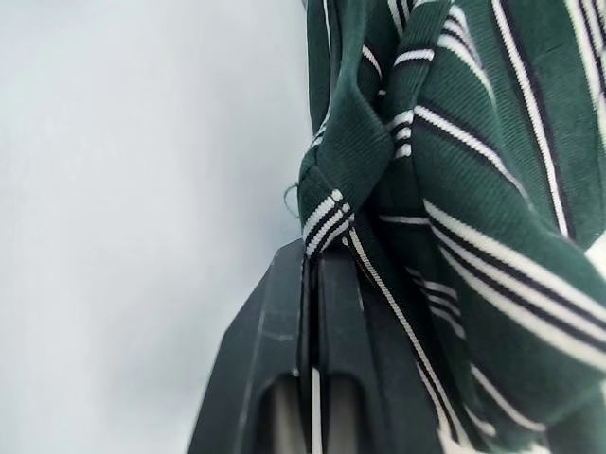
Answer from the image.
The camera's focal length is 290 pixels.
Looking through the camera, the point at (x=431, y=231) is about 71 millimeters away.
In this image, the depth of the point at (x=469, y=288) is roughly 65 millimeters.
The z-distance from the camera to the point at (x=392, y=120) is 73 millimeters.
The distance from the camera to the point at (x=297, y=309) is 60 millimeters.
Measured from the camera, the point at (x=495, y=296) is 61 millimeters away.
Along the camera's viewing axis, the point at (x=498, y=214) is 60 millimeters out.
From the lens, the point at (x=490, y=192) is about 62 millimeters away.
